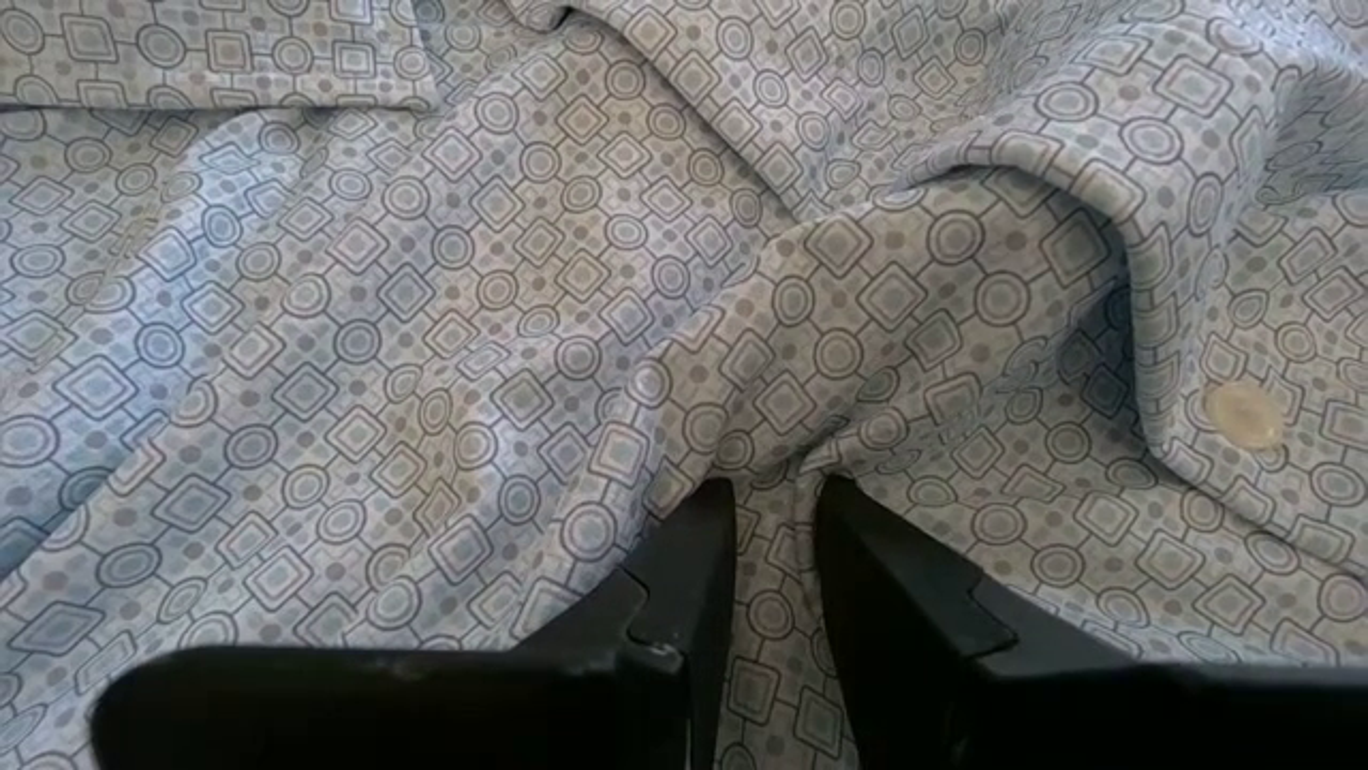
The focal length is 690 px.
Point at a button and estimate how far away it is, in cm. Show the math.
Location: (1242, 407)
Edges: (1237, 381), (1251, 451)
Apparent size = √((1251 − 1237)² + (451 − 381)²) = 71 px
True size ≈ 1.2 cm
Depth = focal length × true size ÷ apparent size = 690 × 1.2 ÷ 71 = 11.7 cm
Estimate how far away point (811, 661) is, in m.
0.10
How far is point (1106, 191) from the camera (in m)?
0.08
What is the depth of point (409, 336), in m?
0.13
